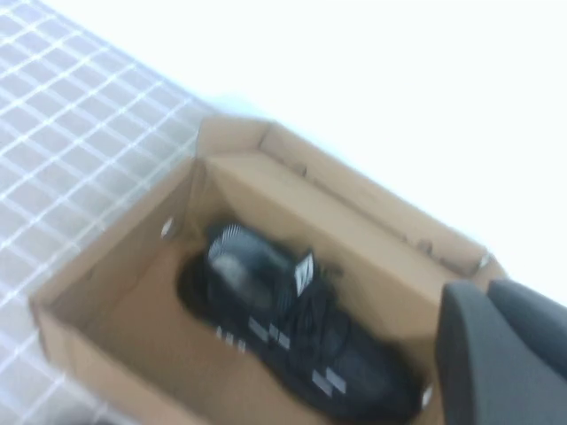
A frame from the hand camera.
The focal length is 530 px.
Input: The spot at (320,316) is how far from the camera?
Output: approximately 0.506m
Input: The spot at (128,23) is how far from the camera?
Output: approximately 0.771m
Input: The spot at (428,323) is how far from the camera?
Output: approximately 0.506m
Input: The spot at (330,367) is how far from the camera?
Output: approximately 0.499m
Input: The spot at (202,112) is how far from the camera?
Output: approximately 0.744m
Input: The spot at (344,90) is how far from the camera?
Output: approximately 0.638m
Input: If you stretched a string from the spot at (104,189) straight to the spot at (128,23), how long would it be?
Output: approximately 0.284m
